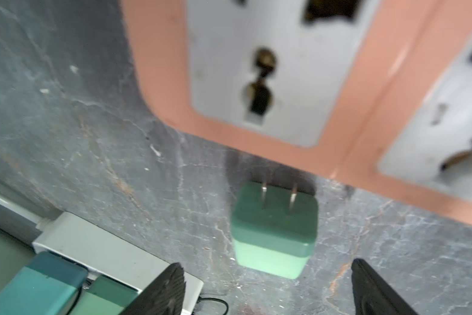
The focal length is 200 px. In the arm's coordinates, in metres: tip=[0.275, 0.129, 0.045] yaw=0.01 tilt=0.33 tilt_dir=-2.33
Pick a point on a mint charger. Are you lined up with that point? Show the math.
Mint charger: pixel (274, 231)
Going straight down, the gripper lands at: (271, 259)
Error right in the image ≈ 0.000 m
Error up in the image ≈ 0.019 m
Image right, in the arm's axes = (cos(yaw), sin(yaw)) = (cos(0.01), sin(0.01)) = (1.000, 0.010)
Image up, in the arm's axes = (-sin(yaw), cos(yaw)) = (-0.010, 1.000)
Move = error right × image right + error up × image up = 0.000 × (1.000, 0.010) + 0.019 × (-0.010, 1.000) = (0.000, 0.019) m
New position = tip + move = (0.275, 0.129) + (0.000, 0.019) = (0.275, 0.148) m
Length of the move = √(0.000² + 0.019²) = 0.019 m
Lined up (within 0.02 m)? 0.019 < 0.02, so yes
